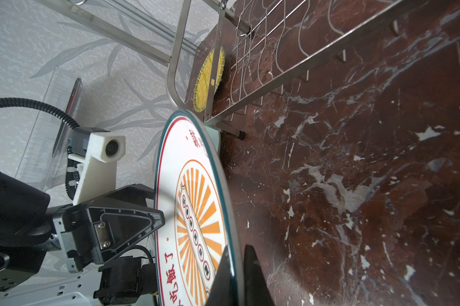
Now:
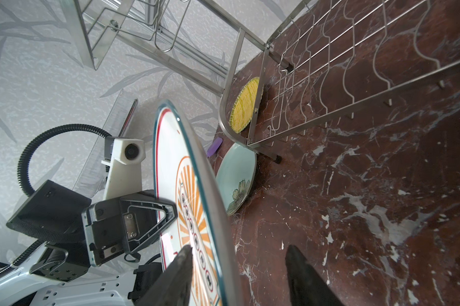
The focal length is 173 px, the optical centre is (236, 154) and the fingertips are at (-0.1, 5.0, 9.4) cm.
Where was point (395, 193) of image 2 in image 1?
[351, 159]
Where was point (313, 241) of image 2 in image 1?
[276, 217]
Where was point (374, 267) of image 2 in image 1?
[331, 237]
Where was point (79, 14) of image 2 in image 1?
out of view
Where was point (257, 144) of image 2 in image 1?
[214, 120]
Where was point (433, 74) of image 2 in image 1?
[386, 11]
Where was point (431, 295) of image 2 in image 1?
[381, 258]
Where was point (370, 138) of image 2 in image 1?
[328, 104]
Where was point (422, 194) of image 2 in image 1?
[375, 157]
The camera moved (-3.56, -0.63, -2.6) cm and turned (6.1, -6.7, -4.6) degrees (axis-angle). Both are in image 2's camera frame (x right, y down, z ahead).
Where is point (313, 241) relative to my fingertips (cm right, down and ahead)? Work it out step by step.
Same point in image 1: (276, 217)
Lens distortion: small
Corrected for the turn = (276, 217) rotated by (-6.1, 6.7, 4.6) degrees = (294, 246)
Parallax in x = 294 − 313 = -19 px
Pixels from centre = 294 − 236 = 58 px
Depth = (focal length × move right − pixels from centre × move ahead) / parallax = (173 × (-3.56) − 58 × (-2.6)) / (-19) = (-615.88 − (-150.8)) / (-19) = -465.08 / (-19) = 24.5 cm
Right of the camera ≈ 10.9 cm
Down from the camera ≈ 11.6 cm
Offset = (right, down, depth) − fingertips = (10.9, 11.6, 24.5) − (-0.1, 5.0, 9.4) = (11.0, 6.6, 15.1) cm
Would the fingertips close on that exact spot? no
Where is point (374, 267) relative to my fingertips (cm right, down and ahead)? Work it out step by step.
Same point in image 1: (331, 237)
Lens distortion: small
Corrected for the turn = (331, 237) rotated by (-6.1, 6.7, 4.6) degrees = (358, 278)
Parallax in x = 358 − 374 = -16 px
Pixels from centre = 358 − 236 = 122 px
Depth = (focal length × move right − pixels from centre × move ahead) / parallax = (173 × (-3.56) − 122 × (-2.6)) / (-16) = (-615.88 − (-317.2)) / (-16) = -298.68 / (-16) = 18.7 cm
Right of the camera ≈ 14.9 cm
Down from the camera ≈ 11.5 cm
Offset = (right, down, depth) − fingertips = (14.9, 11.5, 18.7) − (-0.1, 5.0, 9.4) = (15.0, 6.5, 9.3) cm
Would the fingertips close on that exact spot? no
